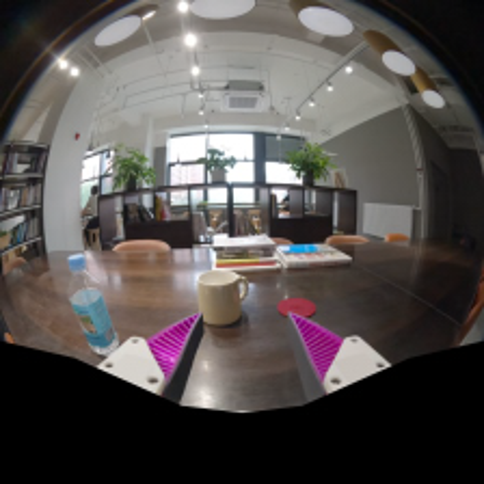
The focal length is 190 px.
From this photo, how wide is the cream mug near (223,297) (inches)?
Answer: around 3.5 inches
How far away does the dark wooden table near (130,292) sit from the point where this was shot (inches)?
Answer: around 18.0 inches
